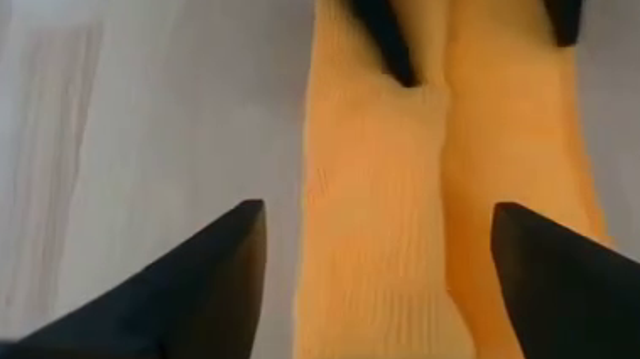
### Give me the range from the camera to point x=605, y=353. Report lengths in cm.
6.9

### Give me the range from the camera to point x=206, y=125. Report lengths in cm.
20.3

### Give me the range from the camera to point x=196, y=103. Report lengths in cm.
20.7

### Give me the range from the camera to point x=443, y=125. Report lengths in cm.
17.5

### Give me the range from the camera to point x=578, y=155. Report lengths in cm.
17.3

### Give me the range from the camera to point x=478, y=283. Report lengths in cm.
16.3

